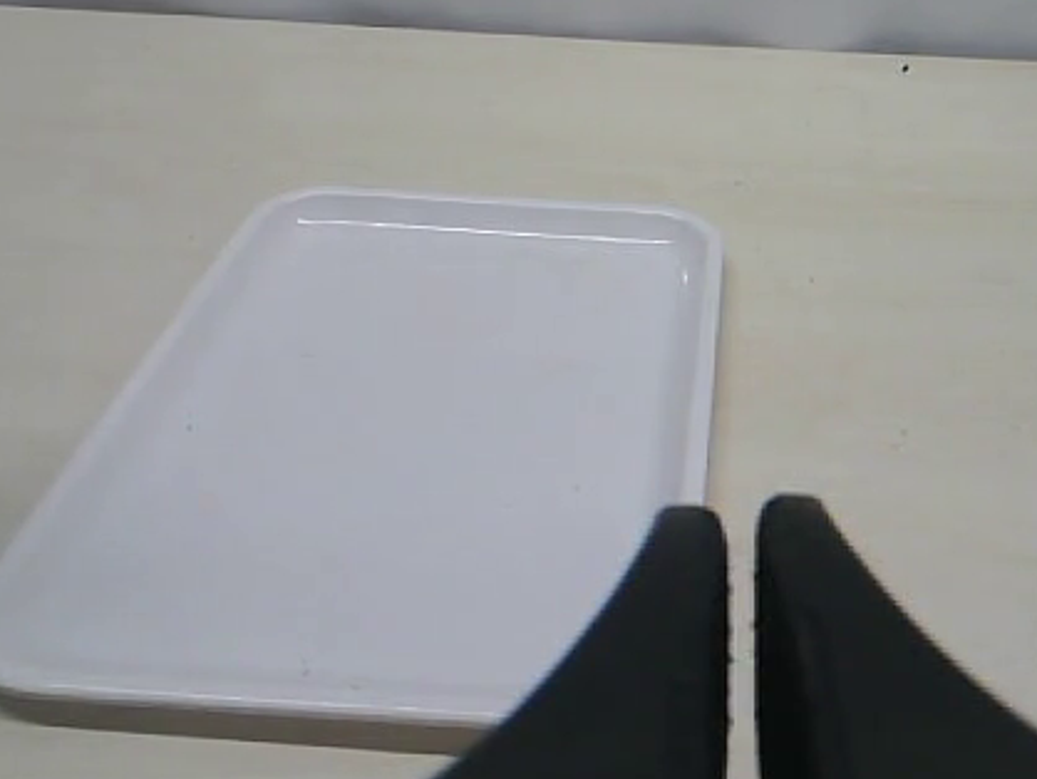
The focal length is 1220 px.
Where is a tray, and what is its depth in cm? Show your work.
Location: (400, 442)
Edge pixels: (87, 439), (704, 477)
Apparent size = √((704 − 87)² + (477 − 439)²) = 618 px
Real size ≈ 19.5 cm
Distance = focal length × real size / apparent size = 1220 × 19.5 / 618 = 38.5 cm
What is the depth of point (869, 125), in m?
0.61
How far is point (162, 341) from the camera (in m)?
0.43
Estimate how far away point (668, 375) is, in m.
0.43
